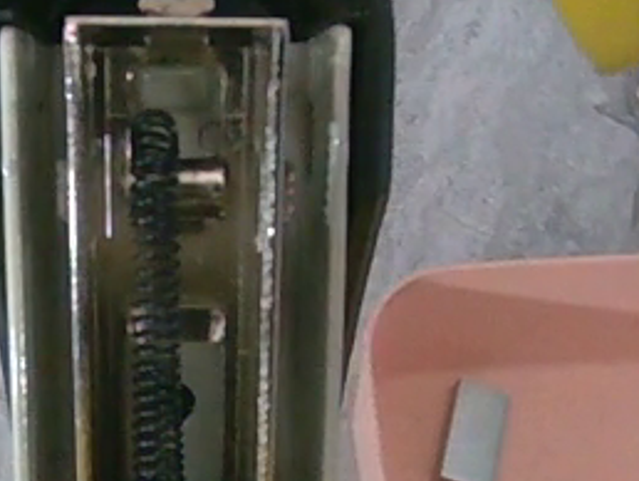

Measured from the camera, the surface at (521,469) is 23.6cm away.
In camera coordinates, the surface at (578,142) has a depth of 29.1cm.
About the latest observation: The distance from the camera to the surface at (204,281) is 6.7cm.
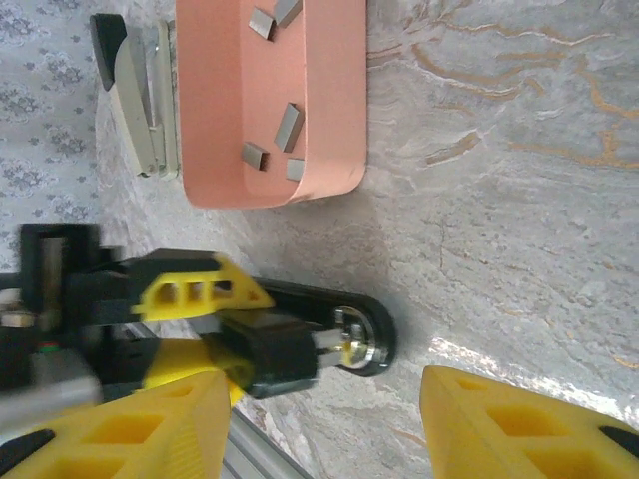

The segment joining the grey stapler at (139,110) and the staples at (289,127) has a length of 20.6cm.
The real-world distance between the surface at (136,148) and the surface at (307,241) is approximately 21.9cm.
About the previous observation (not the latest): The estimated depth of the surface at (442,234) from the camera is 26.7cm.
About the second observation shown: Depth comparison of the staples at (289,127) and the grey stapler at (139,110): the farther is the grey stapler.
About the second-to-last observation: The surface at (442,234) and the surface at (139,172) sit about 20.9cm from each other.
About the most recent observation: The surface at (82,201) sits 68.0cm from the camera.
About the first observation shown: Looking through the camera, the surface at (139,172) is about 6.3cm away.
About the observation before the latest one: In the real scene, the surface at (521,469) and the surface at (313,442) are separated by 18.5cm, point to point.
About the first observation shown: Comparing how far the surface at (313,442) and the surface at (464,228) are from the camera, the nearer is the surface at (313,442).
